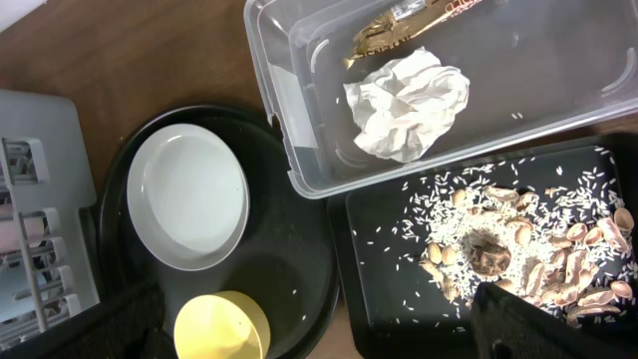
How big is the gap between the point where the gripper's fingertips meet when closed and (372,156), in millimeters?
265

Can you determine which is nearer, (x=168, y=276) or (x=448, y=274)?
(x=448, y=274)

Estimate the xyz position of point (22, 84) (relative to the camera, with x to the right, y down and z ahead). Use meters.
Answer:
(-0.487, -0.156, 0.531)

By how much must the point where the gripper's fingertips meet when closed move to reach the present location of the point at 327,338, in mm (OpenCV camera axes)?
(14, 153, 285)

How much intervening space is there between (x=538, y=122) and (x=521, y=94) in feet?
0.100

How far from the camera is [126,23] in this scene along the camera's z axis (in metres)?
0.455

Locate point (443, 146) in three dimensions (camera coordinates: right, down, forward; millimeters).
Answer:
(128, -33, 325)

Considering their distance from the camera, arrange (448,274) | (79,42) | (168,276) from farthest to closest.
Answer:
(79,42) → (168,276) → (448,274)

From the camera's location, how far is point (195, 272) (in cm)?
43.5

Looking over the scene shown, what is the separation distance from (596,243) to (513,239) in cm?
6.7

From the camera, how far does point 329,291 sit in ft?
1.221

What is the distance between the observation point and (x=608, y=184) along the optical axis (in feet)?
0.943

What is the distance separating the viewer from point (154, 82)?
0.444m

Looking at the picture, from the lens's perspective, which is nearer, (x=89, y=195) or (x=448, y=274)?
(x=448, y=274)

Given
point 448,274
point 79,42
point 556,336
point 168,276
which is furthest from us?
point 79,42

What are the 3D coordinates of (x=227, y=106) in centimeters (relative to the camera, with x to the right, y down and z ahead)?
(-10.5, -8.6, 38.6)

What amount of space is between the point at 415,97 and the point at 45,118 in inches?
19.55

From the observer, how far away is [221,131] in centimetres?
40.8

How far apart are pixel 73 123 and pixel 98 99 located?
0.054 m

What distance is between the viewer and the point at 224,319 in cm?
41.9

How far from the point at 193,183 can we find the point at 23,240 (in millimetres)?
213

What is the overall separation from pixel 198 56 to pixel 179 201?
0.635 feet

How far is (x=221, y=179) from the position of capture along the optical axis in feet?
1.348

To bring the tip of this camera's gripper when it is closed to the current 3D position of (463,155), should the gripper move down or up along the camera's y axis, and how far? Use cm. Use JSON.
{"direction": "up", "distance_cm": 5.2}

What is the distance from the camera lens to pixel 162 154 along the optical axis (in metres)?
0.432

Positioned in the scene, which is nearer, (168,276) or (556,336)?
(556,336)

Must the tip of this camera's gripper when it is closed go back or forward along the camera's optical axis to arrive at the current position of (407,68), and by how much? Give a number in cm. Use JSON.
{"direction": "forward", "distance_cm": 20.7}
